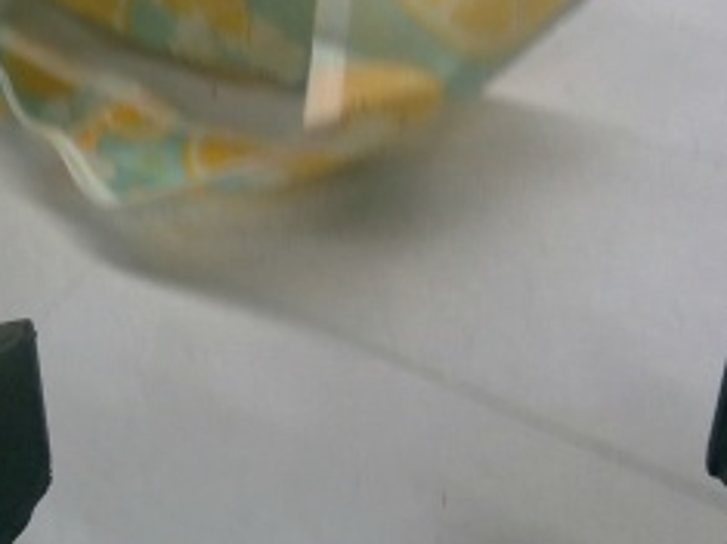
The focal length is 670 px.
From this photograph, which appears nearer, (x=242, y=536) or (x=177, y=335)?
(x=242, y=536)

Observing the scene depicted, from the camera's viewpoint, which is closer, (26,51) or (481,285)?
(481,285)

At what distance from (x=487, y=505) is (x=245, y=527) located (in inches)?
1.97

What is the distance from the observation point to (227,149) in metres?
0.198

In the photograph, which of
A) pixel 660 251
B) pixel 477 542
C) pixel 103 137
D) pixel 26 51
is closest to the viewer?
pixel 477 542

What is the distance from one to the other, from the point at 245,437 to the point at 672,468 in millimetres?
91

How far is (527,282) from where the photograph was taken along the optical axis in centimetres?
17.0

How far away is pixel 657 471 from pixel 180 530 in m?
0.100

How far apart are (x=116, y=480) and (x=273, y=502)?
3.7 centimetres

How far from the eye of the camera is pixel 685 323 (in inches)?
6.41

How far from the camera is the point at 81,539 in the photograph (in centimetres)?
13.6

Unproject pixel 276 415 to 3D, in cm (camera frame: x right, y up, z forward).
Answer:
(-2.0, -3.3, 15.4)

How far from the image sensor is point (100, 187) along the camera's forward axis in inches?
7.46

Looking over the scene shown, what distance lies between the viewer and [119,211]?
0.190 m

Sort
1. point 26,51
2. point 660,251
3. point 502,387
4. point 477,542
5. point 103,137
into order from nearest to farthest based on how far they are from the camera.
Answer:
point 477,542 < point 502,387 < point 660,251 < point 103,137 < point 26,51

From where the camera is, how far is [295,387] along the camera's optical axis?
0.518 feet

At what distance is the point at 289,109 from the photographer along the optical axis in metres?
0.207

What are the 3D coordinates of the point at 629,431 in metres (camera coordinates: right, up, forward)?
(0.056, -0.034, 0.146)

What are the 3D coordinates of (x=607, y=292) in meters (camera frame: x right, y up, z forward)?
(0.059, -0.005, 0.168)

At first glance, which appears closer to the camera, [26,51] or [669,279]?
[669,279]

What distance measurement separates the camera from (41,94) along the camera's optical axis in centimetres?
22.0

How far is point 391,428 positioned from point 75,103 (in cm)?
14.9

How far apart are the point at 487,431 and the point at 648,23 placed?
0.509 feet
